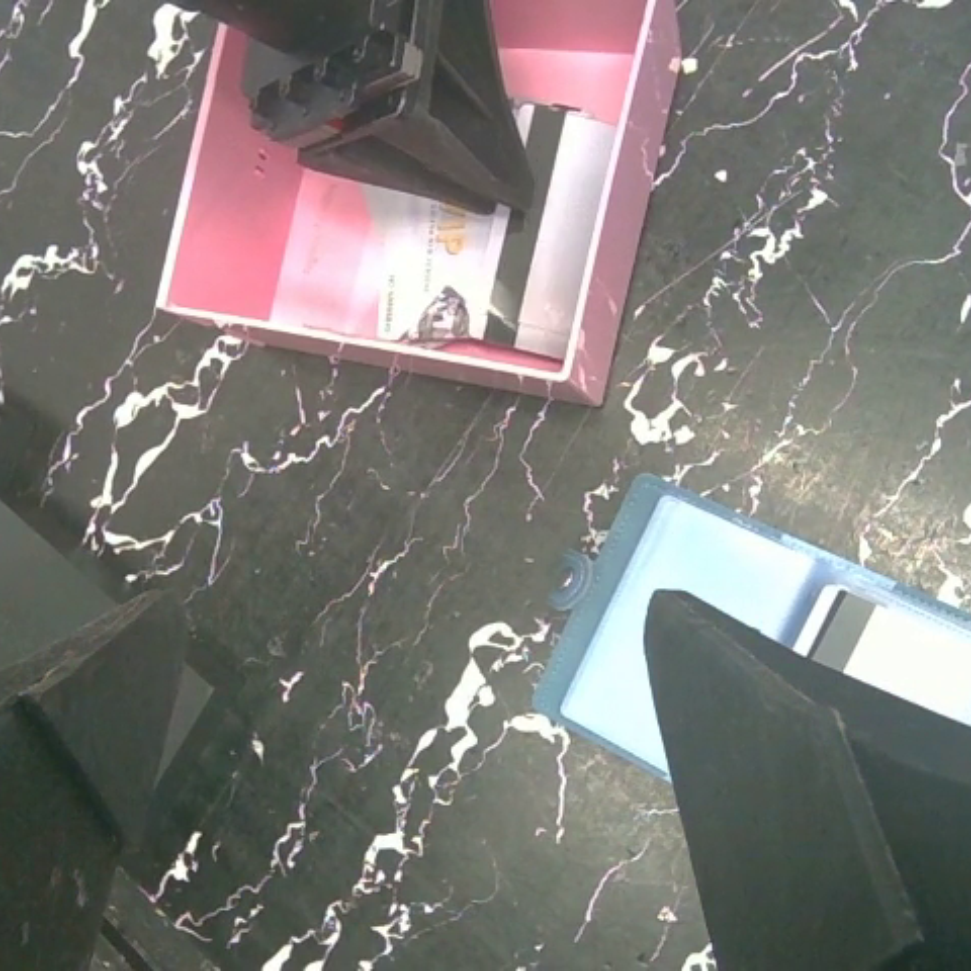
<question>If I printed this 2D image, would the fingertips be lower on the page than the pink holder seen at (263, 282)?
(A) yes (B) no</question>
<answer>A</answer>
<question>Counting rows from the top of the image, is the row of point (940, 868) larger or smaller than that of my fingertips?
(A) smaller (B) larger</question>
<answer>B</answer>
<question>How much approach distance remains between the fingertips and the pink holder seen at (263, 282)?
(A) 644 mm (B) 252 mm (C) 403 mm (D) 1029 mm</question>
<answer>B</answer>
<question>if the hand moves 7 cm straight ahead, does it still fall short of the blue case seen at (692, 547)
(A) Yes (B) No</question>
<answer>A</answer>
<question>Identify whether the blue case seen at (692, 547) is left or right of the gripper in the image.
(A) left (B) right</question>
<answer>B</answer>
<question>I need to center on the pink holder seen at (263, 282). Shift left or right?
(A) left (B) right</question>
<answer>A</answer>
